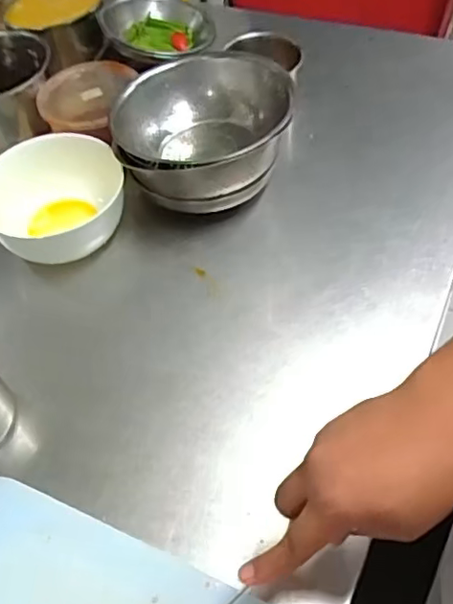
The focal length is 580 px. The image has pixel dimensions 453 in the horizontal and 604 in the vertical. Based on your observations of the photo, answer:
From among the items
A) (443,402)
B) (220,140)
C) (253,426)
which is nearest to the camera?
(443,402)

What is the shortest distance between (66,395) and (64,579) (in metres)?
0.199

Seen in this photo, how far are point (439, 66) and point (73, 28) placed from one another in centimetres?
57.4

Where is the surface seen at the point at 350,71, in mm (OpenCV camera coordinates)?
(192, -357, 944)

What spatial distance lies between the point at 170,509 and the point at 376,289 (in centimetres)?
35.9

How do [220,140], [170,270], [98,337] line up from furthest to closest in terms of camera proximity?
[220,140] > [170,270] > [98,337]

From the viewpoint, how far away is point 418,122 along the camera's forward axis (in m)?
0.905

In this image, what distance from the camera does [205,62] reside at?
794 millimetres

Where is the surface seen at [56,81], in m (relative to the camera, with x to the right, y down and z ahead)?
(-0.251, -0.322, 0.864)

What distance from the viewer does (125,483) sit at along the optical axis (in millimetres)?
563

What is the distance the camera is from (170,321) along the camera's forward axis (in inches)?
27.01

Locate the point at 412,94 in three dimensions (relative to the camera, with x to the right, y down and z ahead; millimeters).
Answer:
(285, -317, 932)

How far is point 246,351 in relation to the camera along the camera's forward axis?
25.80 inches

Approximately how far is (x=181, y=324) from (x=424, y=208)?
36.1 centimetres

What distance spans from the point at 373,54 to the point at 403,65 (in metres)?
0.051

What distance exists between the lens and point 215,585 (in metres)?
0.482

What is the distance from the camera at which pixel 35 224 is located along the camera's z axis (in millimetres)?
761

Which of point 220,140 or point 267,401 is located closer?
point 267,401

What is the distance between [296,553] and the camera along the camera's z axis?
0.378 metres

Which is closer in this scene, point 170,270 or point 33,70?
point 170,270

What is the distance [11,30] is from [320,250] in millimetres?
572

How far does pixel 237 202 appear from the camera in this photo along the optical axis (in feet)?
2.496

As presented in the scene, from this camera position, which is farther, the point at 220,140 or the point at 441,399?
the point at 220,140
